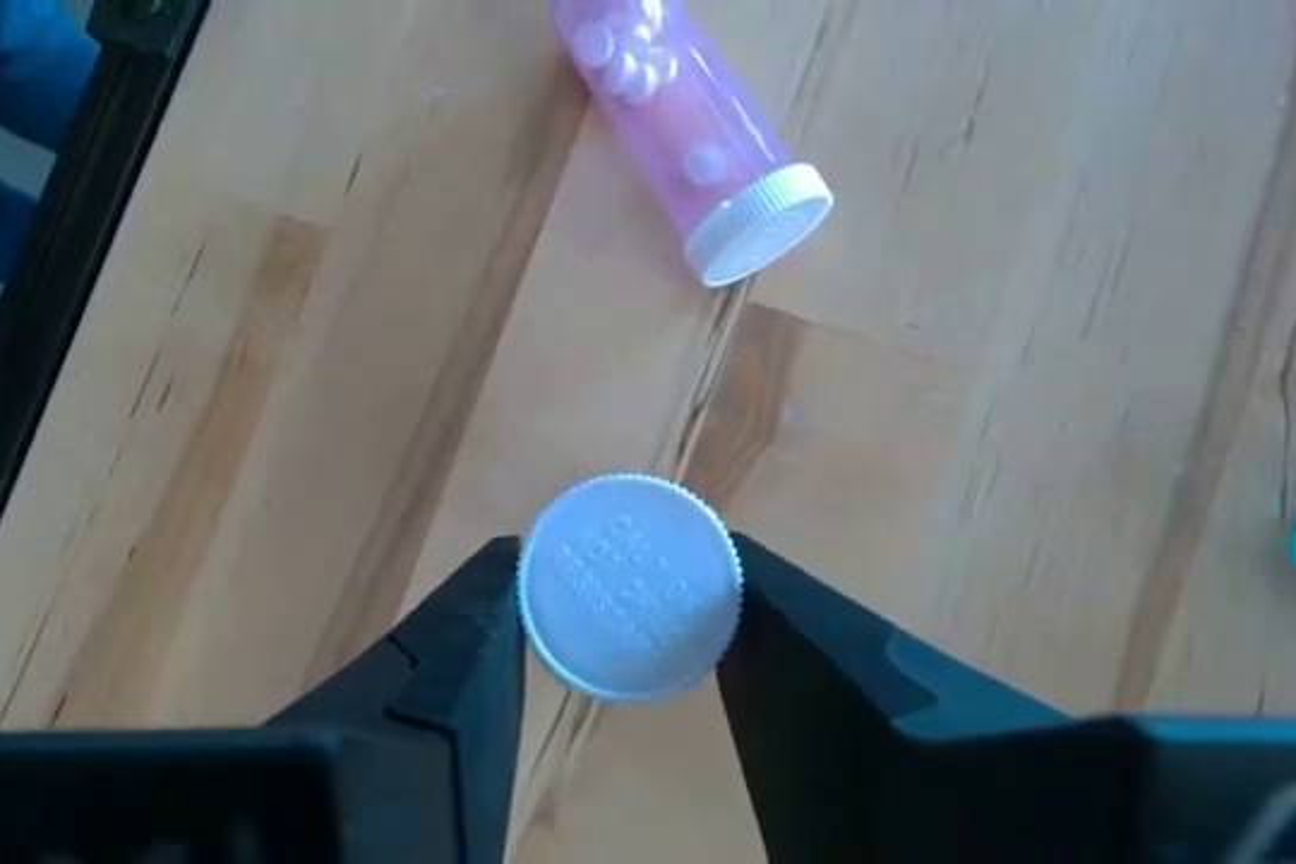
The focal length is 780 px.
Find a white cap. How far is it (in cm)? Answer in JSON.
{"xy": [627, 562], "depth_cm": 9.0}
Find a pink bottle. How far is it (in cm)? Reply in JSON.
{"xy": [745, 200], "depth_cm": 13.2}
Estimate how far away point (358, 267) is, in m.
0.17
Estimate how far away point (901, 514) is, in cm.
14.6
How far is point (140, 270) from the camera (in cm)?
17.5
